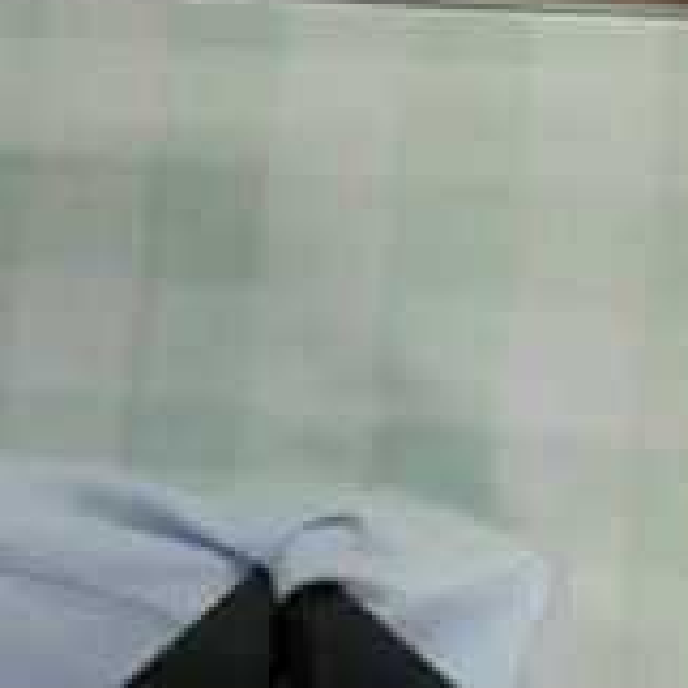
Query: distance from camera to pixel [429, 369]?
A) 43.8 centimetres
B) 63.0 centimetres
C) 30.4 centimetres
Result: C)
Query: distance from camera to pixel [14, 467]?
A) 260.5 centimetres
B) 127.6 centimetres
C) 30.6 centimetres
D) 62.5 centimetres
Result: C)
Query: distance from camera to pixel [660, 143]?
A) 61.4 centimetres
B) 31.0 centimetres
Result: B)
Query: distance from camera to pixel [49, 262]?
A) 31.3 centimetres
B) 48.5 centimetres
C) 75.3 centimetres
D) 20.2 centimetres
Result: A)
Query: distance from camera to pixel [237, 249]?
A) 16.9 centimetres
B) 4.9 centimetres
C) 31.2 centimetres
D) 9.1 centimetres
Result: C)
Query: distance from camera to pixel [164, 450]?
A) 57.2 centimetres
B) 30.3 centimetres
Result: B)
